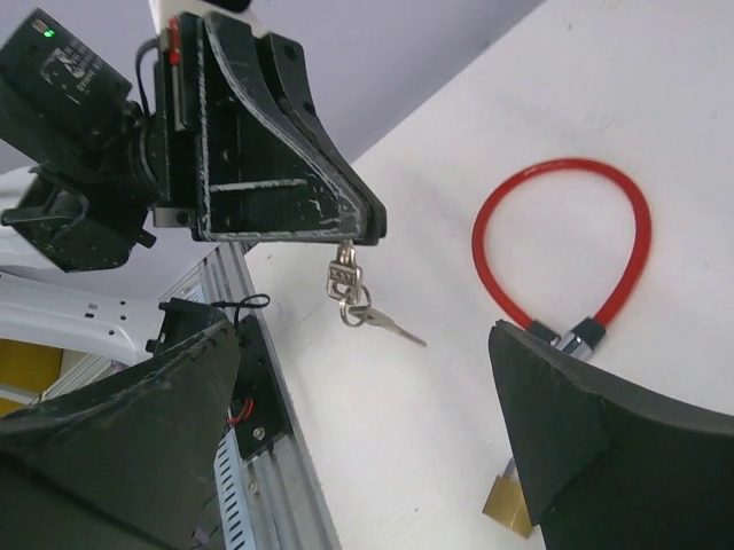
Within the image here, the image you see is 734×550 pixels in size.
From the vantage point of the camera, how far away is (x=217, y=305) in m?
0.644

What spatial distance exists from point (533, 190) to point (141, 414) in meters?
0.480

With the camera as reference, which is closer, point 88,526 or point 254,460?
point 88,526

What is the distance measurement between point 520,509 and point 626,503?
0.984 ft

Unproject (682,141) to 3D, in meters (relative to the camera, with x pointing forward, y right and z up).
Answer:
(0.427, 0.304, 0.132)

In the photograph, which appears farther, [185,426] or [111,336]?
[111,336]

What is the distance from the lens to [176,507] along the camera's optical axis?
0.100m

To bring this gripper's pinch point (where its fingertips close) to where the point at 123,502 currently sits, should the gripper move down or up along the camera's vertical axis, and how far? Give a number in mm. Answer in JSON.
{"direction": "down", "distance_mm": 22}

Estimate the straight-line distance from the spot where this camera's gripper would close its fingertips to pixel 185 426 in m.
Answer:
0.064

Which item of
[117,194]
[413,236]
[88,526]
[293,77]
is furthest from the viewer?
[413,236]

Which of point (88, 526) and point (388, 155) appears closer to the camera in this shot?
point (88, 526)

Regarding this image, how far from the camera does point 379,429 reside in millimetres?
439

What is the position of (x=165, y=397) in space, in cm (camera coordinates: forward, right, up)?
(9.4, -4.3, -2.5)

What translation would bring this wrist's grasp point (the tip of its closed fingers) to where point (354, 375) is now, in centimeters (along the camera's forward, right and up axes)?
(33.8, -1.3, -8.8)

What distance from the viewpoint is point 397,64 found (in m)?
0.716

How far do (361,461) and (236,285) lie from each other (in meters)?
0.372

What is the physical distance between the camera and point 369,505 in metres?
0.403

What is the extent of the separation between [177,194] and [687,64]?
0.539 m

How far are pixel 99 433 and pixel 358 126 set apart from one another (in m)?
0.739

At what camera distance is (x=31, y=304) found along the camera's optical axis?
41.4 cm

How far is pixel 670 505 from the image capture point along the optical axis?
0.205 feet

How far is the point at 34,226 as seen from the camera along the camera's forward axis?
283mm

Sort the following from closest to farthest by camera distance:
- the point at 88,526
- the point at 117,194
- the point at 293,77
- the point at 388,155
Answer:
1. the point at 88,526
2. the point at 293,77
3. the point at 117,194
4. the point at 388,155

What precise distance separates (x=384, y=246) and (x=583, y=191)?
234 mm

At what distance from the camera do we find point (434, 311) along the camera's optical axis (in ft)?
1.566

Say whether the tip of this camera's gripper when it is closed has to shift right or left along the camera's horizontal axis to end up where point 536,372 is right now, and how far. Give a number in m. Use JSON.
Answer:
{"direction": "right", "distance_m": 0.042}

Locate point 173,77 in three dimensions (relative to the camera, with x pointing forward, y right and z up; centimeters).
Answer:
(19.8, -8.7, 9.0)
